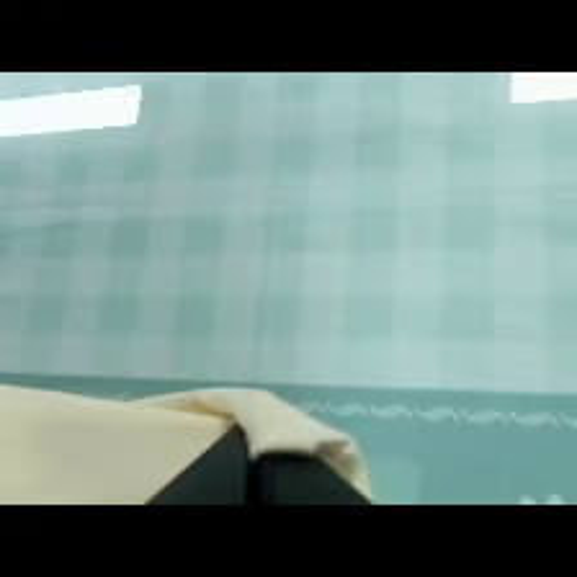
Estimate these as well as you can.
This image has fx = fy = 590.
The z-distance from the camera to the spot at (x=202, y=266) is 22.1 in.
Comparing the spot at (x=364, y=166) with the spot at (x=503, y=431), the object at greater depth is the spot at (x=364, y=166).
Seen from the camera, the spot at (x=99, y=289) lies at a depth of 22.7 in.
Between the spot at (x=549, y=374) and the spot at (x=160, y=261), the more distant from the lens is the spot at (x=160, y=261).
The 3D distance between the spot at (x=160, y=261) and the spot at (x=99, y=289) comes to 2.6 in.
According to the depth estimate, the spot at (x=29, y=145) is 25.2 in from the camera.
